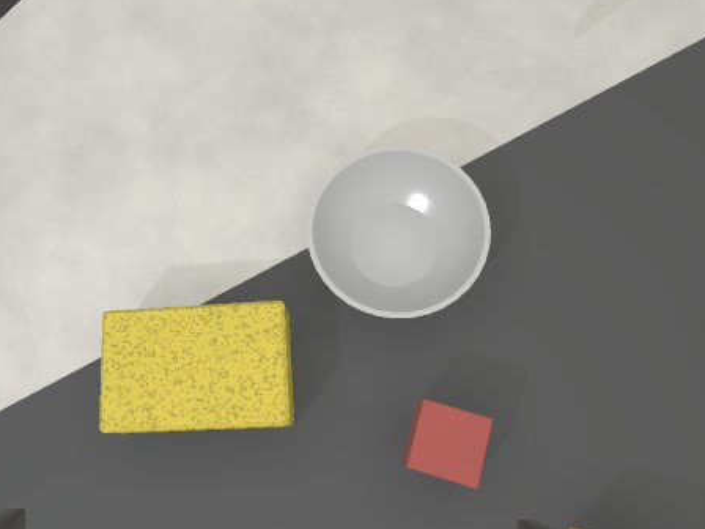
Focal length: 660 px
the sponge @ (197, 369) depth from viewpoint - 333 mm
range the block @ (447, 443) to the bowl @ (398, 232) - 123 mm
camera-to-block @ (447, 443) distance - 329 mm
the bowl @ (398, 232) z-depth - 389 mm
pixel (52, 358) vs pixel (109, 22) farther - Pixel (109, 22)
